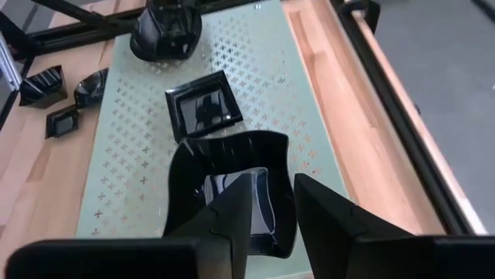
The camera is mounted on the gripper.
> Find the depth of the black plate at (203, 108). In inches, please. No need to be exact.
9 inches
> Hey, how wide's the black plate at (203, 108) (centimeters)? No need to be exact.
6 centimeters
